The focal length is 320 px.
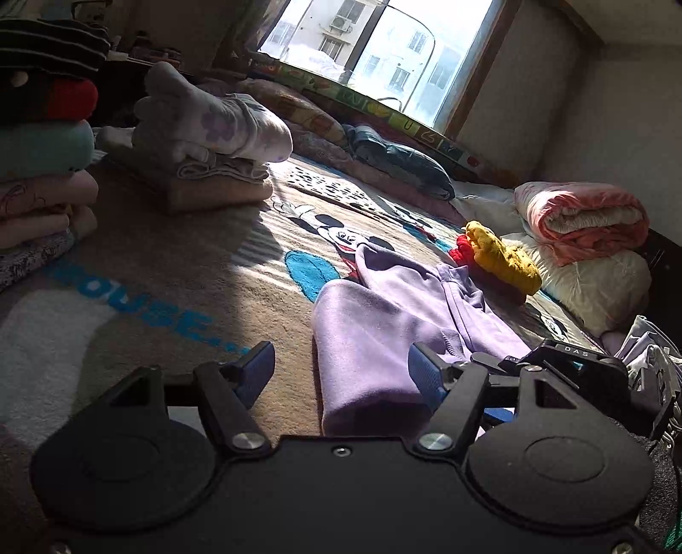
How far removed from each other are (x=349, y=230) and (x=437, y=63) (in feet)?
5.715

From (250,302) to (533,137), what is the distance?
2.326m

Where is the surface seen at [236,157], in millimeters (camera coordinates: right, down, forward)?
(-154, -169, 422)

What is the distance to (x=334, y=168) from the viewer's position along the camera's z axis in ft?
4.339

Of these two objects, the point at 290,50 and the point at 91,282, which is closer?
the point at 91,282

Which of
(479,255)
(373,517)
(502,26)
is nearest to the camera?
(373,517)

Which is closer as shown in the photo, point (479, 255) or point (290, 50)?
point (479, 255)

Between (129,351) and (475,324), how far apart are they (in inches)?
15.59

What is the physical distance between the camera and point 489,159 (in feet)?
6.147

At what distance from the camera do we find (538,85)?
5.373 feet

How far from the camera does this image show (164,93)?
31.9 cm

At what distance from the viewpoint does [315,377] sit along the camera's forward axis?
231 millimetres

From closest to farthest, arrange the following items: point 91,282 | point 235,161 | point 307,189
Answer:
1. point 91,282
2. point 235,161
3. point 307,189

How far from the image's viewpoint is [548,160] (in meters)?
1.803

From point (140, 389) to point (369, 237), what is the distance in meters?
0.565

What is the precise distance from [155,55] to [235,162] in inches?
57.36

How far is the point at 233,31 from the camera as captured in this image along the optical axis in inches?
50.84

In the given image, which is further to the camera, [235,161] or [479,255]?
[479,255]

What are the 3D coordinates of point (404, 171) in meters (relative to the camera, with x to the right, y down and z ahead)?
(0.290, -0.479, 1.418)

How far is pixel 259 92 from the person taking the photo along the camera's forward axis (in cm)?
127.0

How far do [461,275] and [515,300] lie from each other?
26.7 centimetres

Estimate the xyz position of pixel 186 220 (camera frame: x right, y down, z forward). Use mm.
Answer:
(-193, -67, 356)

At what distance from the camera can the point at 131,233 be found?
0.907ft
